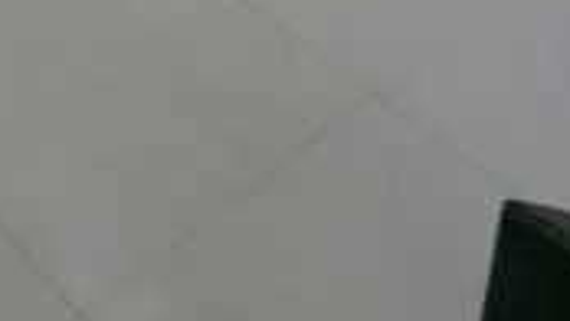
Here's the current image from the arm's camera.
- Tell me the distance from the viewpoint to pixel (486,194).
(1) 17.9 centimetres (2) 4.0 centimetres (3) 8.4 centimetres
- 1
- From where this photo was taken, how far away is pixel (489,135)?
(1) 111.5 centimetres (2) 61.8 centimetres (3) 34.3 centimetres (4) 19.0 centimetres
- 4
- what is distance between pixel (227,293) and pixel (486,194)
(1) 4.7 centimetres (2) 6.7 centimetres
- 2
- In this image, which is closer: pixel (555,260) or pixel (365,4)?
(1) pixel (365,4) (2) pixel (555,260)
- 2
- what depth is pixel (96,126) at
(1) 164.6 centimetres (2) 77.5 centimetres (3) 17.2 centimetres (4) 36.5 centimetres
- 3
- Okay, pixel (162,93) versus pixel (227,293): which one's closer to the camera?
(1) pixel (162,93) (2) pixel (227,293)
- 2
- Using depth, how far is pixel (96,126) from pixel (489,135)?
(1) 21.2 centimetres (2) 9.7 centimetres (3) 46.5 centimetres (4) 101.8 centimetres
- 2
